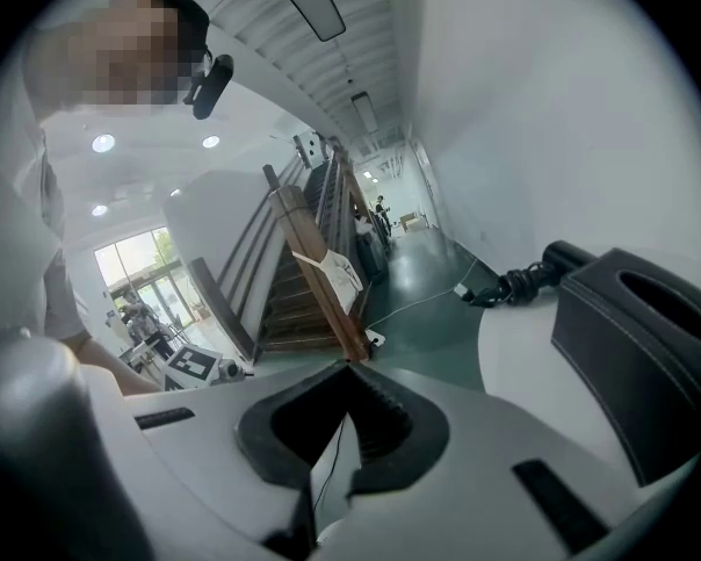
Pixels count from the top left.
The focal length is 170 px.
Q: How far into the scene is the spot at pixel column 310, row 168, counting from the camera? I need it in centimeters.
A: Somewhere near 488.0 centimeters.
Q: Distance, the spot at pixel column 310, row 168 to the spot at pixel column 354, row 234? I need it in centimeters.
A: The distance is about 405.6 centimeters.
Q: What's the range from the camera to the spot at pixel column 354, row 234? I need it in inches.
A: 92.5 inches or so.
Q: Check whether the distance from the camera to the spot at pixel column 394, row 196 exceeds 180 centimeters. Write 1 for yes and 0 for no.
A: 1
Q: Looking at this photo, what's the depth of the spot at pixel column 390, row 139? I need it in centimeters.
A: It's roughly 347.3 centimeters from the lens.
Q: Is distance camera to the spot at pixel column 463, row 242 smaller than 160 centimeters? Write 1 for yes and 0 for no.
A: 0
